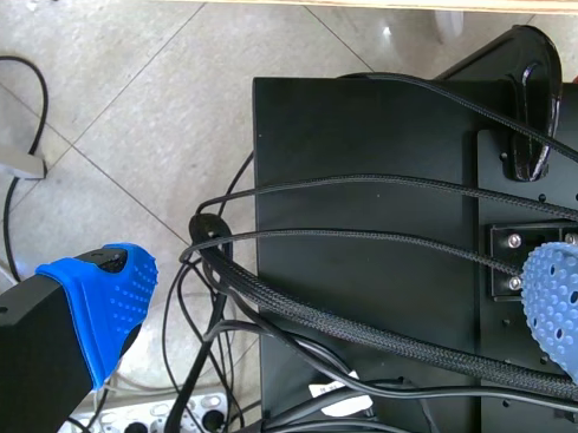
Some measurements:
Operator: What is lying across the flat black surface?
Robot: Several black cables are lying across it.
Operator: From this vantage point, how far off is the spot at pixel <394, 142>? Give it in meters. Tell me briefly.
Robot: About 0.328 m.
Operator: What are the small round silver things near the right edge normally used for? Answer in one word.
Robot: Fastening
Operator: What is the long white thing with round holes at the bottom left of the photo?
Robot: It looks like a power strip.
